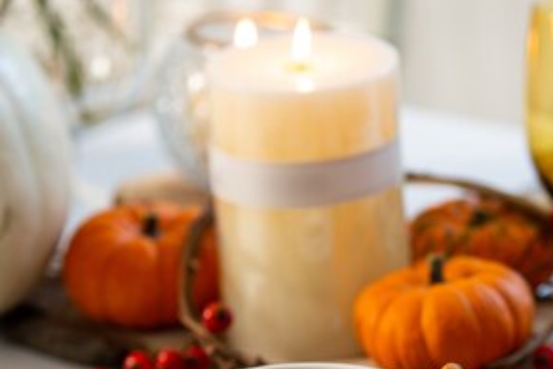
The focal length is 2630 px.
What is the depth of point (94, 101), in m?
1.927
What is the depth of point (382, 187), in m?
1.566
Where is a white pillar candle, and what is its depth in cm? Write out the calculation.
Position in the image: (305, 187)
Endpoints: (297, 358), (305, 23)
Span in the image = √((305 − 297)² + (358 − 23)²) = 335 px
Physical span ≈ 19.7 cm
Distance from the camera = focal length × physical span / span in the image = 2630 × 19.7 / 335 = 154.7 cm
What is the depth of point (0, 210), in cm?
160.4
